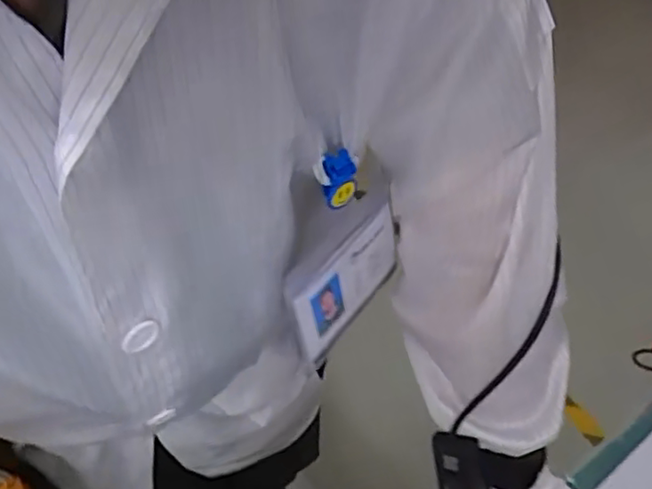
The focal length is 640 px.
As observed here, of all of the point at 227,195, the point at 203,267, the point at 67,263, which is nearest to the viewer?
the point at 67,263

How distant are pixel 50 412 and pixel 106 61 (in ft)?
0.710

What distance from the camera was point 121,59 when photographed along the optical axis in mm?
203

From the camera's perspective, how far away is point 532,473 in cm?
49.1

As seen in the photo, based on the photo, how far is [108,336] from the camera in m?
0.306

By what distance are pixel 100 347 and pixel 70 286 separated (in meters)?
0.049

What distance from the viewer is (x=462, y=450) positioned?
460mm

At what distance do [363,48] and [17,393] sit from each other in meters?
0.230

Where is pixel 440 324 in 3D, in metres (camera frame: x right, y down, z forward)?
(0.072, 0.050, 0.406)

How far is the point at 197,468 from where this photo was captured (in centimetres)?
63.6

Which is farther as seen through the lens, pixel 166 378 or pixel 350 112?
pixel 166 378

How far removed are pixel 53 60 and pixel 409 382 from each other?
130.2cm

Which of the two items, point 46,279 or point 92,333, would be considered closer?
point 46,279

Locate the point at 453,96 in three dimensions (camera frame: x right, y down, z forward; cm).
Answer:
(5.9, -6.9, 30.1)

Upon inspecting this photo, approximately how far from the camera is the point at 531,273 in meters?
0.386

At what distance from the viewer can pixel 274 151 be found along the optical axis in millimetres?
283

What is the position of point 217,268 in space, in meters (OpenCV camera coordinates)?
(-0.056, 0.012, 0.331)

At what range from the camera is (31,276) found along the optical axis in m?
0.256

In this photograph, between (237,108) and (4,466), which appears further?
(4,466)

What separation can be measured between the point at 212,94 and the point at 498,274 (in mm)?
206

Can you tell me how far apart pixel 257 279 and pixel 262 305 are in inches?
1.11

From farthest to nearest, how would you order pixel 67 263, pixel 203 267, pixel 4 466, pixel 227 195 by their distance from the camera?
pixel 4 466
pixel 203 267
pixel 227 195
pixel 67 263

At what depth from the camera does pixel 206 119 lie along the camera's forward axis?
260mm
